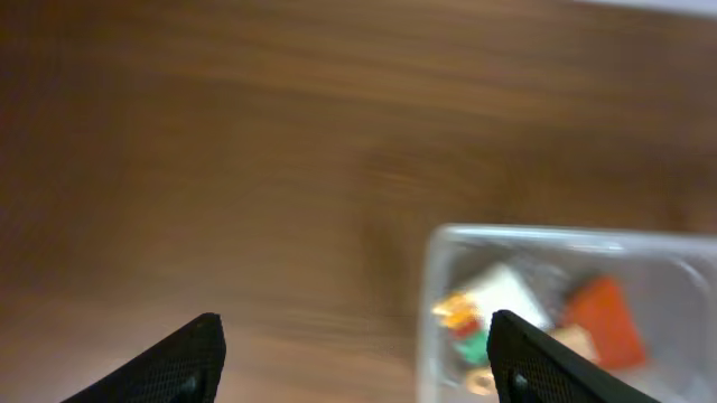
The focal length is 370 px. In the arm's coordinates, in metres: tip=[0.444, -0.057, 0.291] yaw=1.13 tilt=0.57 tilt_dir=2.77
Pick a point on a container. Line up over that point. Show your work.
Container: at (661, 264)
Spot straight below the gripper: (370, 264)
Error right in the picture ≈ 0.307 m
Error up in the picture ≈ 0.001 m
Picture right, in the arm's axes = (cos(yaw), sin(yaw)) = (cos(1.13), sin(1.13)) = (0.427, 0.904)
Picture up, in the arm's axes = (-sin(yaw), cos(yaw)) = (-0.904, 0.427)
Move = error right × picture right + error up × picture up = 0.307 × (0.427, 0.904) + 0.001 × (-0.904, 0.427) = (0.130, 0.278) m
Target = tip + move = (0.444, -0.057) + (0.130, 0.278) = (0.574, 0.221) m
Length of the move = √(0.130² + 0.278²) = 0.307 m
Lined up already (within 0.02 m)? 0.307 ≥ 0.02, so no
